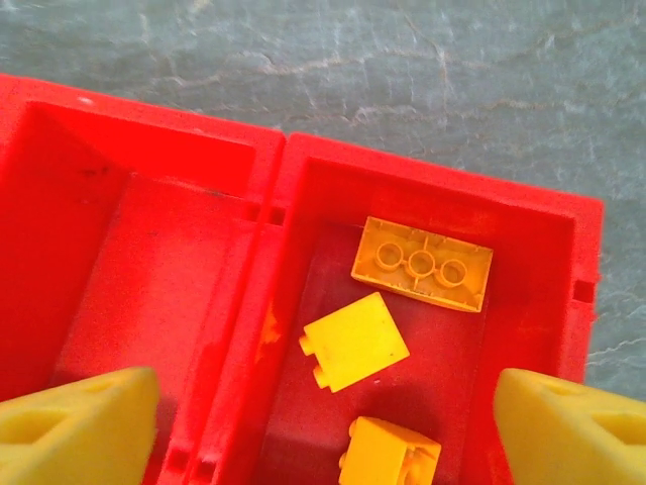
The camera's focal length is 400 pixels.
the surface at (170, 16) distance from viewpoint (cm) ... 26
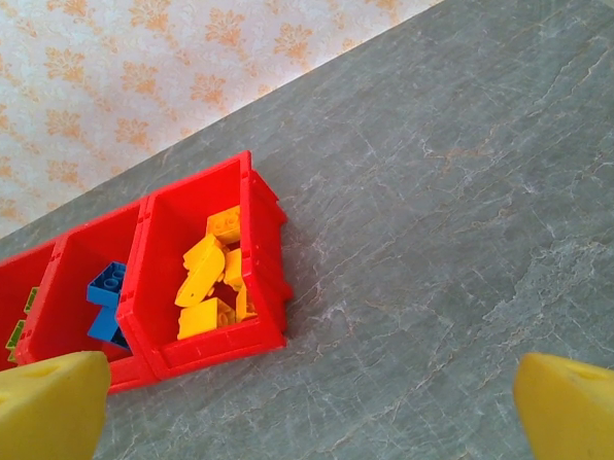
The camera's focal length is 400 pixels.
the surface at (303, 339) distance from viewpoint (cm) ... 34
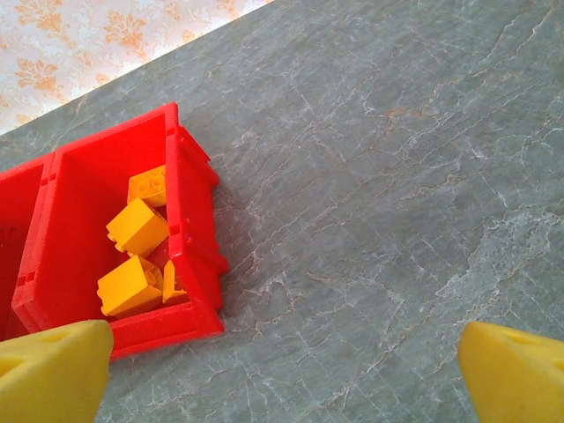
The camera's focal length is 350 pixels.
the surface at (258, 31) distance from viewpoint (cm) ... 43
